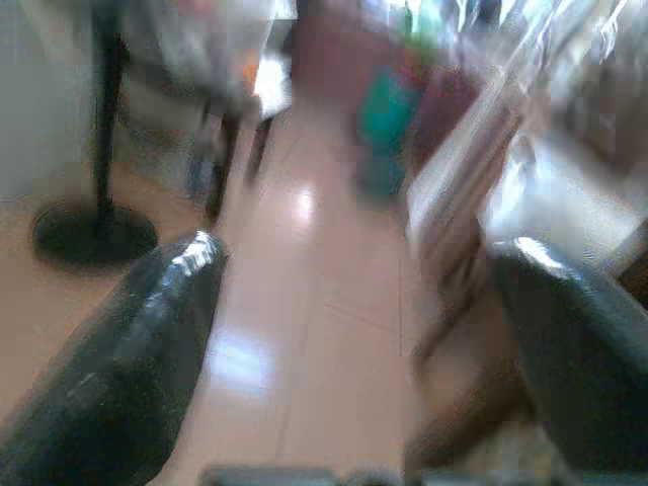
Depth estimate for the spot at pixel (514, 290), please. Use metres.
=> around 0.092 m
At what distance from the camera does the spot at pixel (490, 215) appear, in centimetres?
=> around 96.5 cm
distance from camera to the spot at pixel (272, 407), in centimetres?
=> around 91.8 cm
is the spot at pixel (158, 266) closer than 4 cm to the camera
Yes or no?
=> no
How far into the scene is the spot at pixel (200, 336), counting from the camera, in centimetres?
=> around 8.4 cm
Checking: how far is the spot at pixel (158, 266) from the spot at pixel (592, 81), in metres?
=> around 1.339 m
